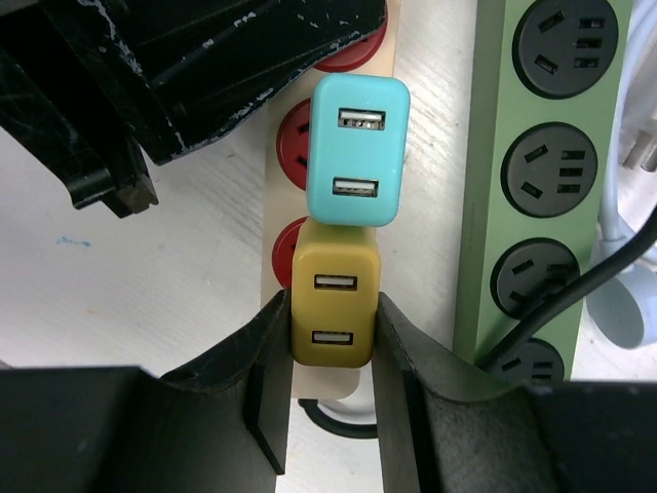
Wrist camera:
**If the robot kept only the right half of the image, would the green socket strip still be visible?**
yes

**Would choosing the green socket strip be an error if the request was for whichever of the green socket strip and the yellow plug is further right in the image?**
no

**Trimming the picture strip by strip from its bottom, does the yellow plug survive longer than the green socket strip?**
no

